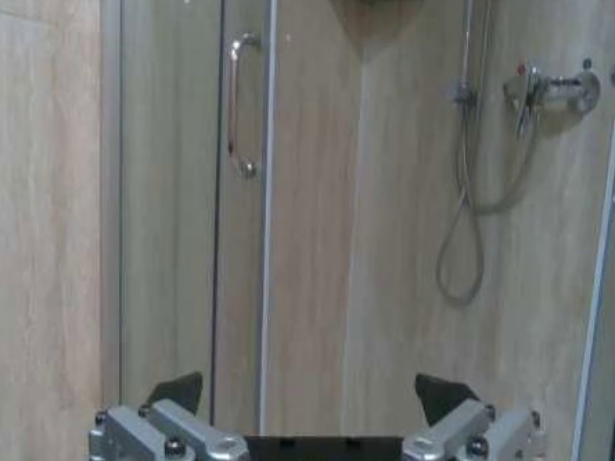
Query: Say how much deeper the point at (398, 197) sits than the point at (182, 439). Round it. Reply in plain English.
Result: Just about 1.3 m.
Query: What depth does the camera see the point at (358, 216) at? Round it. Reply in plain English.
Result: The point at (358, 216) sits about 1.5 m away.
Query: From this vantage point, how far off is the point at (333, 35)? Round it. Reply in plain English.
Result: The camera is 1.4 m from the point at (333, 35).
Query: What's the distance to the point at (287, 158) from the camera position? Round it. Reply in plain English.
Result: Estimated at 1.2 m.
